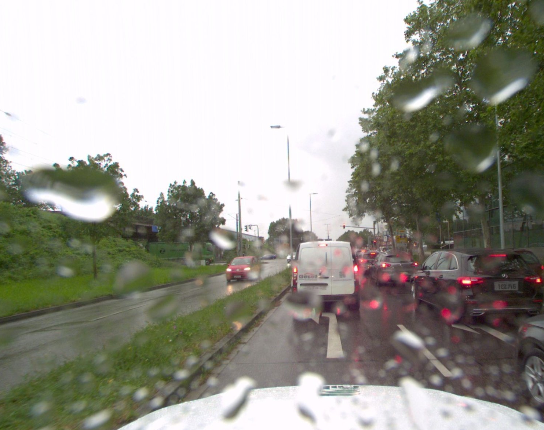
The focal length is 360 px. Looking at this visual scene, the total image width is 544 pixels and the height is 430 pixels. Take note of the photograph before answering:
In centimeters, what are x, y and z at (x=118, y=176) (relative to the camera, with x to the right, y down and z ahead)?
(-910, -220, 2386)

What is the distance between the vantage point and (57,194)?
22.5 meters

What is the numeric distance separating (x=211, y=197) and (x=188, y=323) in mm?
31087

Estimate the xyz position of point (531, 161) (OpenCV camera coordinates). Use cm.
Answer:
(1348, -278, 1692)

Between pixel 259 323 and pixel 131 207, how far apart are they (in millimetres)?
19292

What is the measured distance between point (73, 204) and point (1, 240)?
7833 mm

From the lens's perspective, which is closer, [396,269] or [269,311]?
[269,311]

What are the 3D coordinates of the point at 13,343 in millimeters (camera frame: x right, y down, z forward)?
(-5253, 2685, 8064)

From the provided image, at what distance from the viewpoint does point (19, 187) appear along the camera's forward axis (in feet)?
258

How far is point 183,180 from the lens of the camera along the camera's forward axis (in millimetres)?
37293

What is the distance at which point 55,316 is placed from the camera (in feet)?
46.2

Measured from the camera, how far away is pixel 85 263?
28.3 m

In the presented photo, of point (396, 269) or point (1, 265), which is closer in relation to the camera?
point (396, 269)

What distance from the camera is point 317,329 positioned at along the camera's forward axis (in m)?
8.35

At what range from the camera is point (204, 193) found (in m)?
37.1

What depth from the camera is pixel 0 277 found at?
20363mm

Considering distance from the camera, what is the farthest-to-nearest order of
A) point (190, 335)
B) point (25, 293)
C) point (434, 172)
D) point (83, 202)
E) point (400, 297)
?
point (434, 172) → point (83, 202) → point (25, 293) → point (400, 297) → point (190, 335)

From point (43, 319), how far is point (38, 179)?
80119mm

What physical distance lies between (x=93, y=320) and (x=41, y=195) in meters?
79.2

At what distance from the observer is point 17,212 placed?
32.0m

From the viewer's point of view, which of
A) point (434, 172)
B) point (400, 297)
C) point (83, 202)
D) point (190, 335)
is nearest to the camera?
point (190, 335)

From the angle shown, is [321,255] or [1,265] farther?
[1,265]

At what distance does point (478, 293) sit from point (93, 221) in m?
24.8
